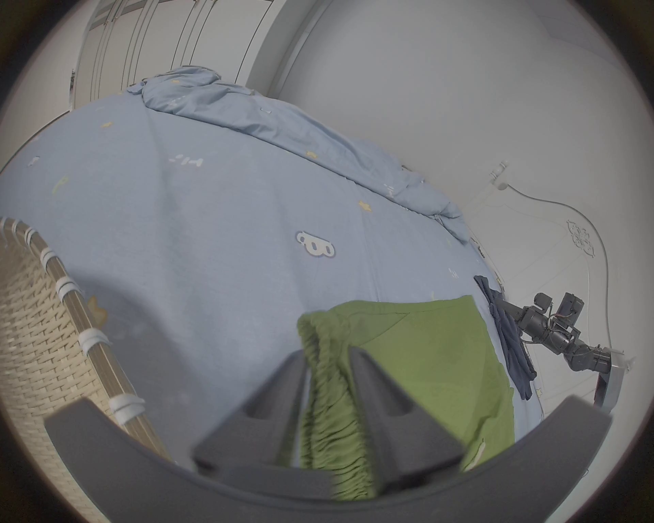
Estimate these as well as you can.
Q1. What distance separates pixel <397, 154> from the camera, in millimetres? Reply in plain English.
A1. Seen from the camera, pixel <397, 154> lies at a depth of 1270 millimetres.

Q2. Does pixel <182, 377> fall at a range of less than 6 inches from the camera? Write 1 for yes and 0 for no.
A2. 1

